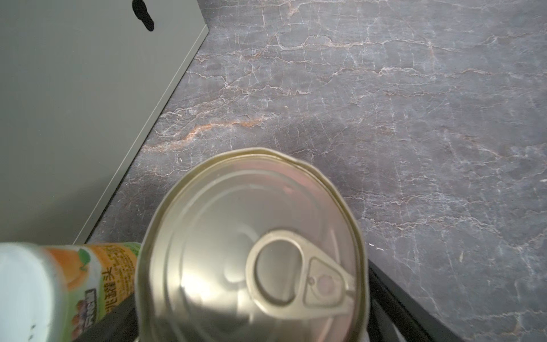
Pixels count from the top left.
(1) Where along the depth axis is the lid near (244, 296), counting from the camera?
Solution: 0.060 m
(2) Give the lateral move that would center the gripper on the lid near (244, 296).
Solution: 0.007 m left
